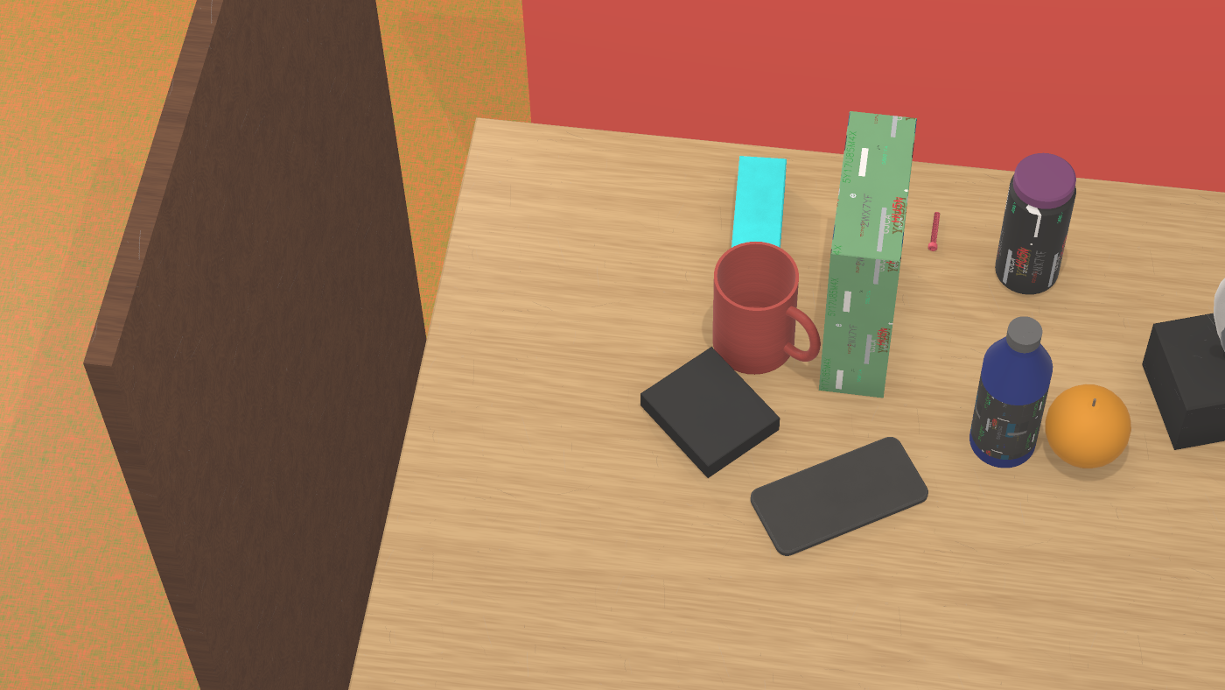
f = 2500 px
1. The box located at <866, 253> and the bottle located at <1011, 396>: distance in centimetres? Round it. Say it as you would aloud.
eighteen centimetres
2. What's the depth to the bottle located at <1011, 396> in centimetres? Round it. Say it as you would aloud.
two hundred twenty-one centimetres
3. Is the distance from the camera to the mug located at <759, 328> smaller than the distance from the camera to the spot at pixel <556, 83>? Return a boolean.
true
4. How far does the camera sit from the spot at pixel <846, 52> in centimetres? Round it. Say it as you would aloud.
two hundred eighty-four centimetres
